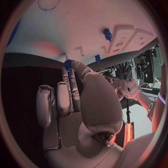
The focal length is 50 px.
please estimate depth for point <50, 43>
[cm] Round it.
I'd say 6 cm.

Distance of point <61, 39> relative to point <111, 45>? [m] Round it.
Estimated: 0.13 m.

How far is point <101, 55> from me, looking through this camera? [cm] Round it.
Around 18 cm.

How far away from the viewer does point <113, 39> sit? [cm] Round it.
About 8 cm from the camera.

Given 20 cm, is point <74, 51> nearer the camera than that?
yes

